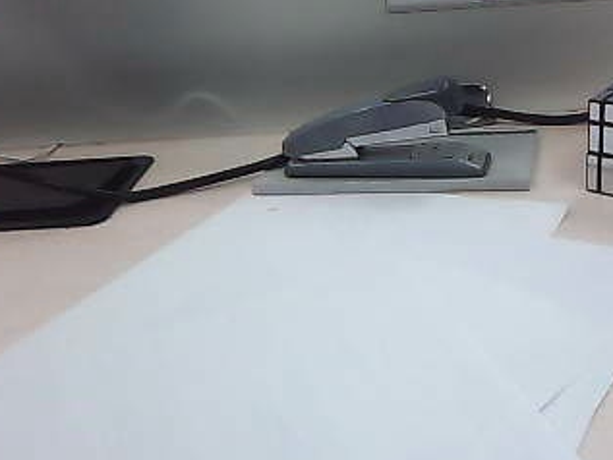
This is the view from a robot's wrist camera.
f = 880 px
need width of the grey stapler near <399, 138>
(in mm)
About 48mm.

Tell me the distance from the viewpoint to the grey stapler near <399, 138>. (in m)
About 0.562m.

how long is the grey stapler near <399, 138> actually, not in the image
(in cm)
About 10.8cm.

